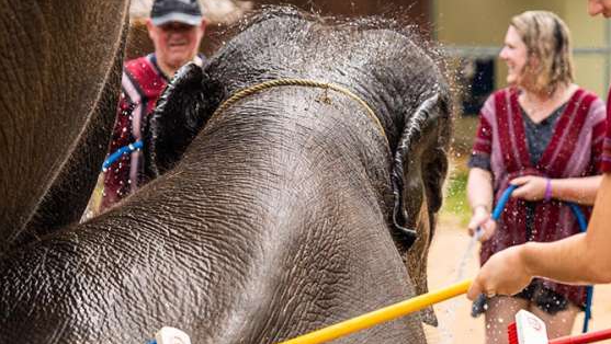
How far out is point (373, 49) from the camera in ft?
9.34

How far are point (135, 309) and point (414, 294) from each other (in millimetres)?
749

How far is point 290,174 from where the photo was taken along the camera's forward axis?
2.30 meters

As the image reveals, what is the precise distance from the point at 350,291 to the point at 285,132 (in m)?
0.32

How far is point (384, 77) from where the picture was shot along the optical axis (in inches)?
111

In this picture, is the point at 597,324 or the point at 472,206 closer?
the point at 472,206

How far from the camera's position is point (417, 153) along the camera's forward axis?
9.30ft

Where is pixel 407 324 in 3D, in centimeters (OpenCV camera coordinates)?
(17, 26, 238)

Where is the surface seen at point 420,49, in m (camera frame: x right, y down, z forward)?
(0.25, -0.26, 3.02)

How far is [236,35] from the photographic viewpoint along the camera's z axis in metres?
2.87

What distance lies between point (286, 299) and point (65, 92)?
0.51 metres

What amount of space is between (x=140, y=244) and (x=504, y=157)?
379 centimetres

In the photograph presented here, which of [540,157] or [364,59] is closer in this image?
[364,59]

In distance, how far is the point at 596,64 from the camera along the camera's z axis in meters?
17.8

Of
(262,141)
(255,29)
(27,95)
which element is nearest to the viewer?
(27,95)

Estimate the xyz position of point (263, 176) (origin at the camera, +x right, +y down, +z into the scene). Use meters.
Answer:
(-0.07, 0.01, 2.27)

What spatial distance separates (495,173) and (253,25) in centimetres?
301

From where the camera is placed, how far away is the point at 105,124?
8.24ft

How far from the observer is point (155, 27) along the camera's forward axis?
221 inches

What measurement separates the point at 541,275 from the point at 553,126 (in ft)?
10.5

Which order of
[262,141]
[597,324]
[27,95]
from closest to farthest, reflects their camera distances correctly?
1. [27,95]
2. [262,141]
3. [597,324]

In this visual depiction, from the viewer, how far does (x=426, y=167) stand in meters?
3.05

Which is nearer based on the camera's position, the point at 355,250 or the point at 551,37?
the point at 355,250
